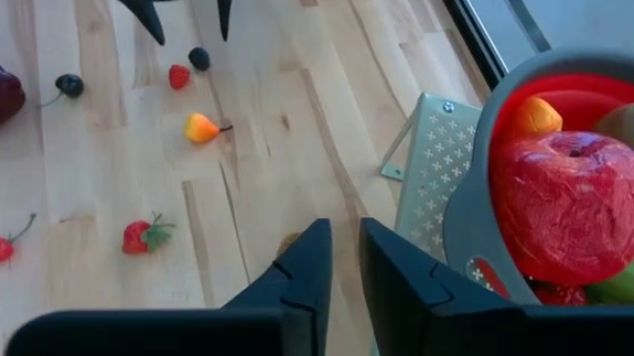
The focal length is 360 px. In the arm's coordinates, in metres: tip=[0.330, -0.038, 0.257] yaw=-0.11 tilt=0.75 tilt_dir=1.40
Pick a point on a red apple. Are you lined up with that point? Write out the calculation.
Red apple: pixel (573, 205)
Spot straight below the gripper: (314, 297)
Error right in the image: about 0.104 m
Error up in the image: about 0.024 m
Image right, in the arm's axes = (cos(yaw), sin(yaw)) = (cos(-0.11), sin(-0.11)) = (0.994, -0.110)
Image up, in the arm's axes = (-sin(yaw), cos(yaw)) = (0.110, 0.994)
Move = error right * image right + error up * image up = 0.104 * (0.994, -0.110) + 0.024 * (0.110, 0.994) = (0.106, 0.012) m
New position = tip + move = (0.330, -0.038) + (0.106, 0.012) = (0.436, -0.026) m
Distance to move = sqrt(0.106^2 + 0.012^2) = 0.107 m
Lined up (within 0.02 m)? 0.107 >= 0.02, so no
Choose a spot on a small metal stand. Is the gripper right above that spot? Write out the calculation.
Small metal stand: pixel (431, 169)
Spot straight below the gripper: (314, 297)
Error right in the image: about 0.081 m
Error up in the image: about 0.083 m
Image right, in the arm's axes = (cos(yaw), sin(yaw)) = (cos(-0.11), sin(-0.11)) = (0.994, -0.110)
Image up, in the arm's axes = (-sin(yaw), cos(yaw)) = (0.110, 0.994)
Move = error right * image right + error up * image up = 0.081 * (0.994, -0.110) + 0.083 * (0.110, 0.994) = (0.090, 0.074) m
New position = tip + move = (0.330, -0.038) + (0.090, 0.074) = (0.420, 0.036) m
Distance to move = sqrt(0.090^2 + 0.074^2) = 0.117 m
Lined up (within 0.02 m)? 0.117 >= 0.02, so no
